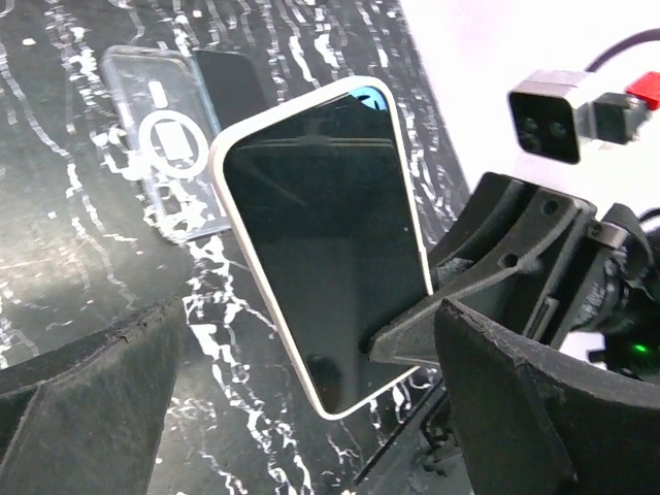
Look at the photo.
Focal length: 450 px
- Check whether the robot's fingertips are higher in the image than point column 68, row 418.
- Yes.
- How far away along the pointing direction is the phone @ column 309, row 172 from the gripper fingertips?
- Approximately 4.4 centimeters.
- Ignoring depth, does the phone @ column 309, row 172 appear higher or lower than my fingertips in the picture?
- Higher.
